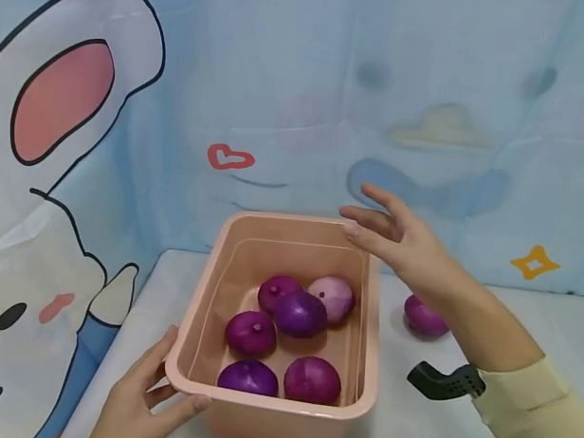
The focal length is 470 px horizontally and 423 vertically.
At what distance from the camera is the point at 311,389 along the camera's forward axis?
0.60 meters

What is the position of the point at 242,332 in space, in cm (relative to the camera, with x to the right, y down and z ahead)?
(-7.4, 18.3, 68.4)

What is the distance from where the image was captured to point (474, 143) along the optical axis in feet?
1.95

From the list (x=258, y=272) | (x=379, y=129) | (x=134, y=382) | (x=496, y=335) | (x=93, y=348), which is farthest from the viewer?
(x=258, y=272)

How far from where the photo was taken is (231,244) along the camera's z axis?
69.9cm

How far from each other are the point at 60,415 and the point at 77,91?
18.28 inches

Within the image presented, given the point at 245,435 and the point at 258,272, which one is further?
the point at 258,272

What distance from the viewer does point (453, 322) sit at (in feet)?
1.49

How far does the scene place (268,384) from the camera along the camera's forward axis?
2.088 ft

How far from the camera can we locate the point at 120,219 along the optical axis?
69.9cm

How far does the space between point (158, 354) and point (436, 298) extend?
0.30 m

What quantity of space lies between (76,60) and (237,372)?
1.584 feet

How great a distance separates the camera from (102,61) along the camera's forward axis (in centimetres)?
53.6

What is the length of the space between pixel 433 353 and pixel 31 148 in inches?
25.05

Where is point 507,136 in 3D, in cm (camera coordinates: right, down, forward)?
(25.8, -11.2, 58.4)

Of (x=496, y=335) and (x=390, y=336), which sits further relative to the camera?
(x=390, y=336)

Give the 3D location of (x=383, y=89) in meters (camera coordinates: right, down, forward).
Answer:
(0.107, -0.171, 0.557)

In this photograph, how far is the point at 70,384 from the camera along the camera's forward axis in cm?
62.9

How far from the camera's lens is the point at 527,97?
0.54 m

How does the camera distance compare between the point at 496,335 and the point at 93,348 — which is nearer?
the point at 496,335

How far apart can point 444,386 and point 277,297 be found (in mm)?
342

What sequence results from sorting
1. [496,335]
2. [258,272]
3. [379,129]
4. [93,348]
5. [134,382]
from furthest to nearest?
[258,272] → [93,348] → [379,129] → [134,382] → [496,335]

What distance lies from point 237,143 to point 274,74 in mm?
131
